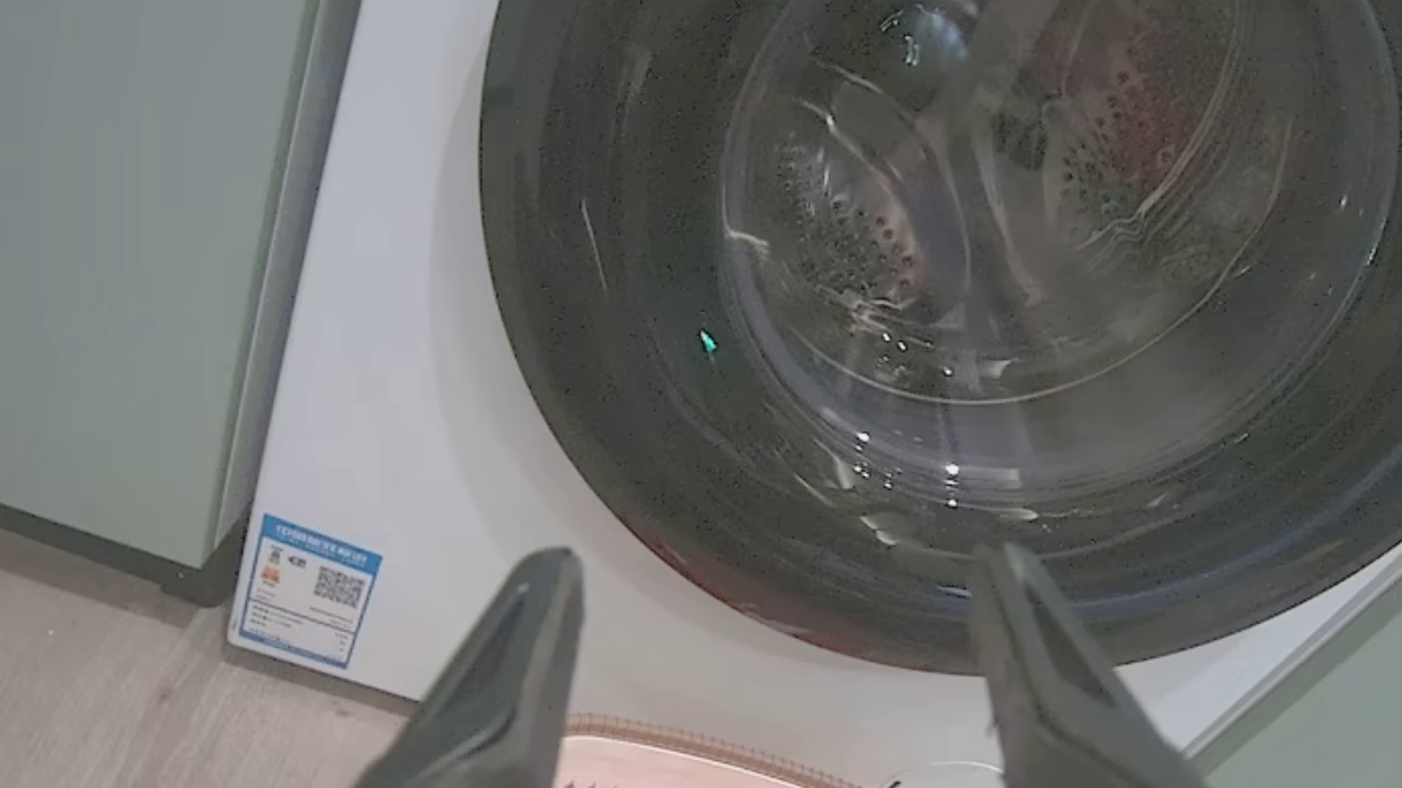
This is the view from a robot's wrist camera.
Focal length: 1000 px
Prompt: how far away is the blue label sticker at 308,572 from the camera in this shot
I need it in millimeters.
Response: ~591 mm

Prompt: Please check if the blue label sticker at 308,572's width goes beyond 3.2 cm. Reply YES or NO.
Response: YES

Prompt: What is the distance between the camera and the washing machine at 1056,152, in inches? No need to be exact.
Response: ~18 in

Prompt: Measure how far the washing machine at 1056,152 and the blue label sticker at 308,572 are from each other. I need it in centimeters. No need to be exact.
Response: ~48 cm

